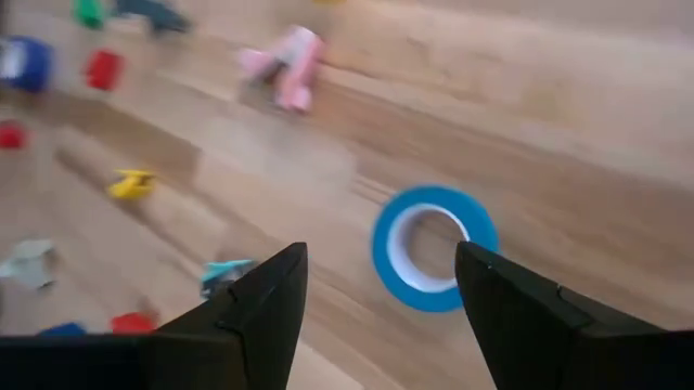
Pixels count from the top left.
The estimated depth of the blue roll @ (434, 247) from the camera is 19 centimetres.
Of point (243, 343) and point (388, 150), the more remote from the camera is point (388, 150).
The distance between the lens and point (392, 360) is 20 centimetres.
